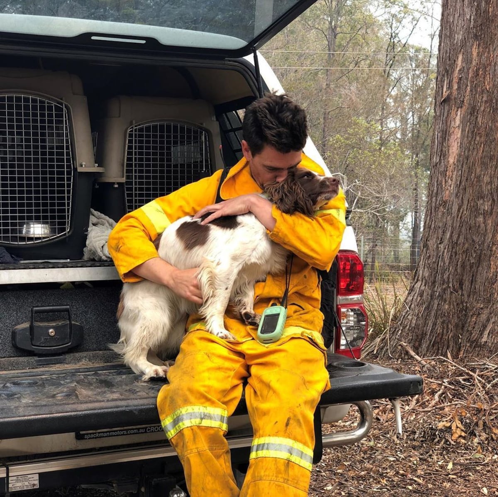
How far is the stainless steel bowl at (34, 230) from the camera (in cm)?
351.8
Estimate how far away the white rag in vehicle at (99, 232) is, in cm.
335.9
